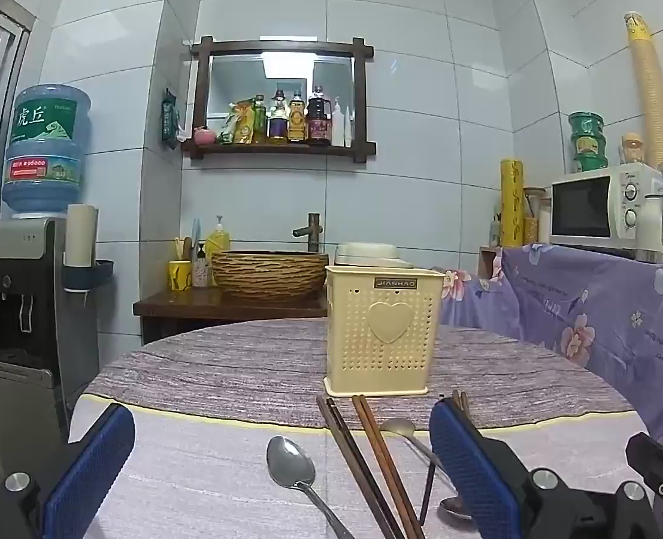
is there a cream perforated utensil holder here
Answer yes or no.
Yes.

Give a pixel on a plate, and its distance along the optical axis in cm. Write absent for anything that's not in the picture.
absent

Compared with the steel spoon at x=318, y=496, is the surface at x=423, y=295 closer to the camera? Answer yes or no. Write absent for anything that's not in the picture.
No.

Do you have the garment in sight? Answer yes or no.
No.

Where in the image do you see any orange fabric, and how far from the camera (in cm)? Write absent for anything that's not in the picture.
absent

